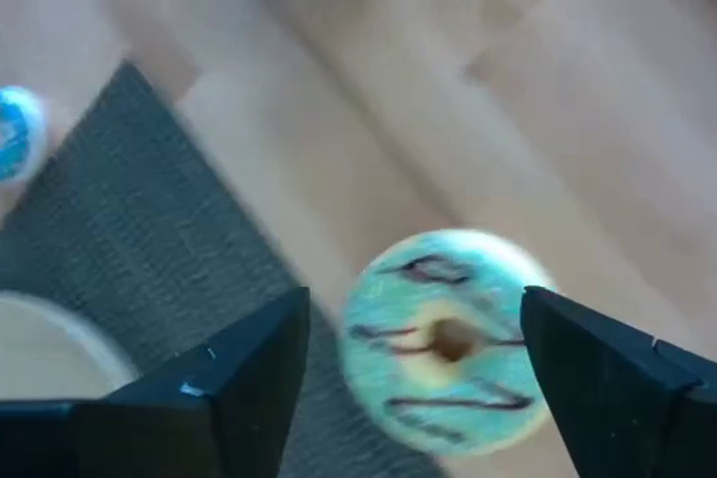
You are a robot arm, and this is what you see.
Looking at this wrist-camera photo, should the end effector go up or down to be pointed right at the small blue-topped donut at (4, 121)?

up

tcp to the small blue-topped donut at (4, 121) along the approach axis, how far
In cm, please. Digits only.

14.3

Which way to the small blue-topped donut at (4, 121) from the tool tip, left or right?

left

